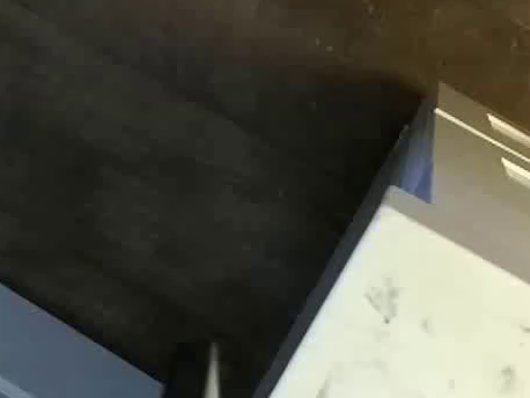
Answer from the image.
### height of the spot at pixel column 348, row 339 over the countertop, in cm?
0.0 cm

